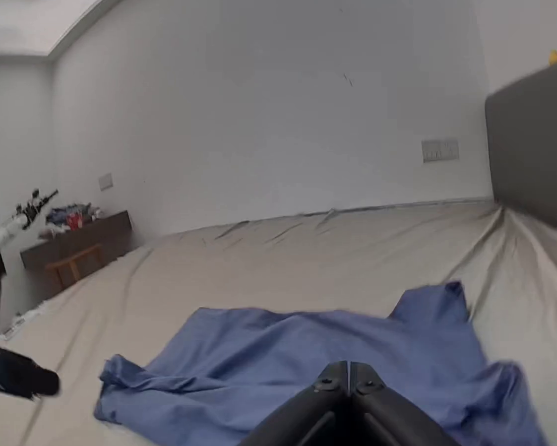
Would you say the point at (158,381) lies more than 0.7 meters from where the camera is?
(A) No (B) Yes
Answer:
A
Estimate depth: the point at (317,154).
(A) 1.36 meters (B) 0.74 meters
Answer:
A
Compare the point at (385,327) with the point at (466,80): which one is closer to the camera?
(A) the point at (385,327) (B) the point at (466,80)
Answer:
A
